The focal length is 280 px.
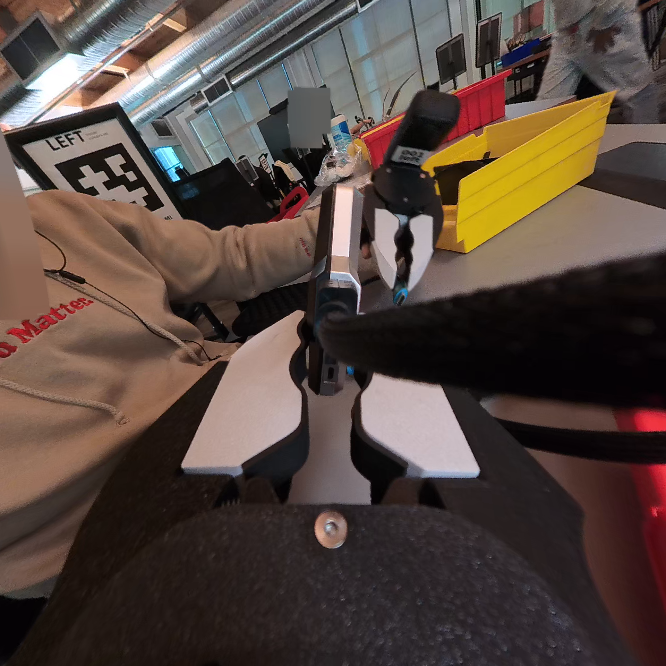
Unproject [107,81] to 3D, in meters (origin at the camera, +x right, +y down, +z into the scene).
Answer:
(-3.648, -4.063, 4.518)

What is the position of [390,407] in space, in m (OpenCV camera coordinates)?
(0.016, 0.021, 0.079)

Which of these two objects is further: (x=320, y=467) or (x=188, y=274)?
(x=188, y=274)

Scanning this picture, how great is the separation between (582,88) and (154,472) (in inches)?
105.56

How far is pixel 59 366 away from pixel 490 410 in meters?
0.403

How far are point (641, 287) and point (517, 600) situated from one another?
1.85 inches

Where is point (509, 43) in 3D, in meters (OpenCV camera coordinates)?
(1.834, -3.016, 2.911)

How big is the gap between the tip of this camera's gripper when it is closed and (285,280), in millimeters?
375

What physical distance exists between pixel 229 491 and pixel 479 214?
43.1 cm

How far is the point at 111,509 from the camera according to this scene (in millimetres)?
55

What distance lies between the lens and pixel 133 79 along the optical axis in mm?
4589

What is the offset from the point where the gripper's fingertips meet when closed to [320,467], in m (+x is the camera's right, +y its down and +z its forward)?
(-0.009, 0.117, 0.082)

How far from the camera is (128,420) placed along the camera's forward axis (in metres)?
0.307

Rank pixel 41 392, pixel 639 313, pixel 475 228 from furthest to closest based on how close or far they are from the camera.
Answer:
1. pixel 475 228
2. pixel 41 392
3. pixel 639 313

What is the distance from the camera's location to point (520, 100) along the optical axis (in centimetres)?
337.8

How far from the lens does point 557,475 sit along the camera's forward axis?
163mm

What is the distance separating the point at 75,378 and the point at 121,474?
0.321 metres

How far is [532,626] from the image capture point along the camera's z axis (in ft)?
0.130

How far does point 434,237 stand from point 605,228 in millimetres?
209

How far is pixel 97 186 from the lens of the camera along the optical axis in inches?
25.66

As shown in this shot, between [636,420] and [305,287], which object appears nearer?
[636,420]

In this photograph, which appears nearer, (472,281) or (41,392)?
(41,392)

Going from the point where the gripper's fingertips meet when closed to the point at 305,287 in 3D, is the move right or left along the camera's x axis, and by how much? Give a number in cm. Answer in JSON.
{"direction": "left", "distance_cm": 4.7}

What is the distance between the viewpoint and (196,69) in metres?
4.963

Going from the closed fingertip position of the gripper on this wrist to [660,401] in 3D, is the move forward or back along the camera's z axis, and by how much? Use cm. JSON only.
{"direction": "back", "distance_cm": 11.2}

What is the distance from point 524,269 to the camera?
0.325 meters

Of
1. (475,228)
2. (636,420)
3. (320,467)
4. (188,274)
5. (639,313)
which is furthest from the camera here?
(188,274)
